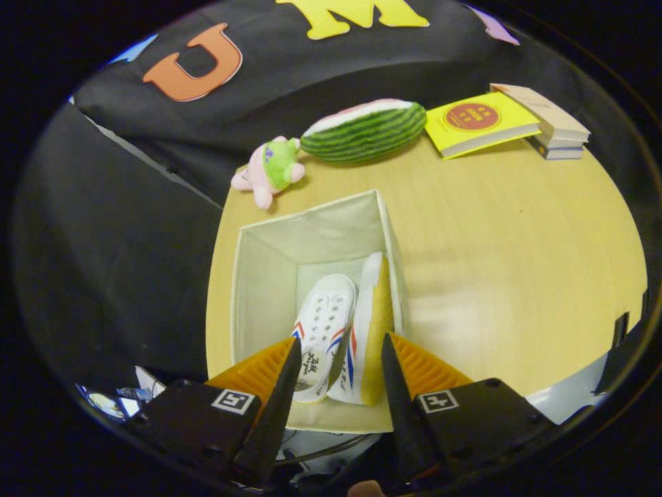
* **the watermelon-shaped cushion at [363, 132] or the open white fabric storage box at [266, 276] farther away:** The watermelon-shaped cushion
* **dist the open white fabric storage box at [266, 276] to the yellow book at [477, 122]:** 54 cm
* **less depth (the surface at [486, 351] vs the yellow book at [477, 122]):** The surface at [486, 351]
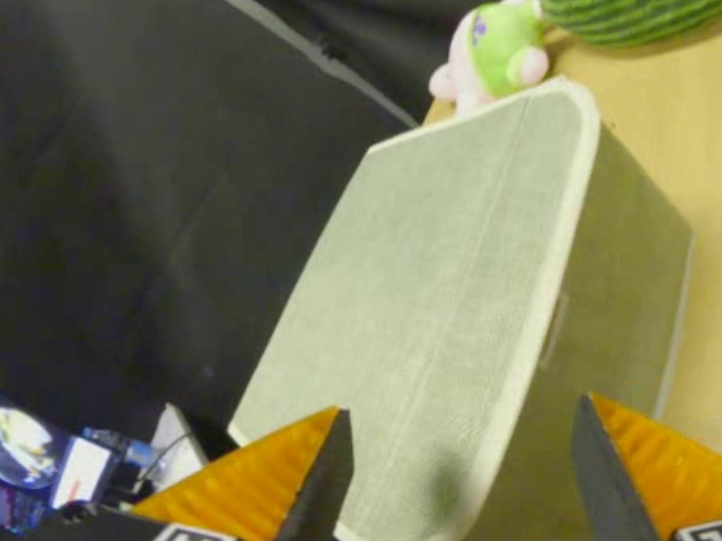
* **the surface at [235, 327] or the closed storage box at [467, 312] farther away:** The surface at [235, 327]
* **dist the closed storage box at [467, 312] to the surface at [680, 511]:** 13 cm
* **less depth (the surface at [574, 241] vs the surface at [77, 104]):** The surface at [574, 241]
